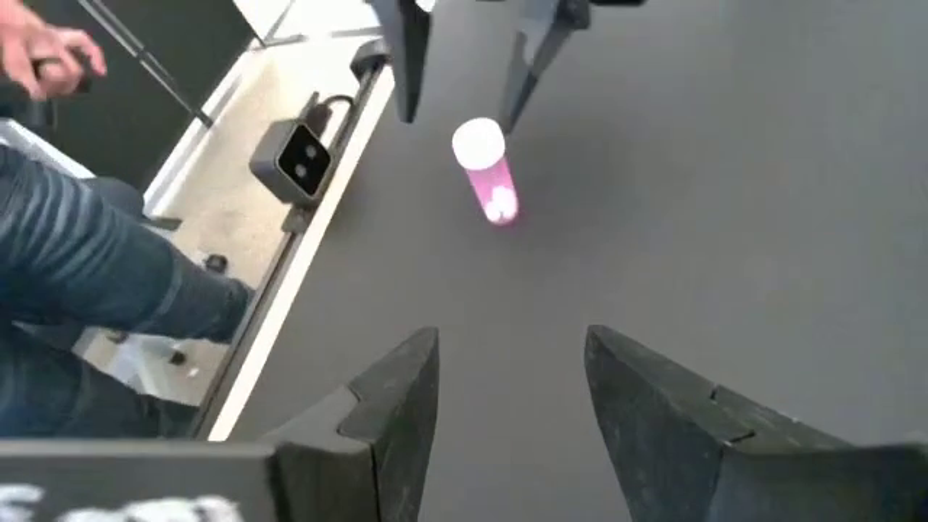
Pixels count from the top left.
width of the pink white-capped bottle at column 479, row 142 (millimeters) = 22
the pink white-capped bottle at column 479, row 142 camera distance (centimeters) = 24.8
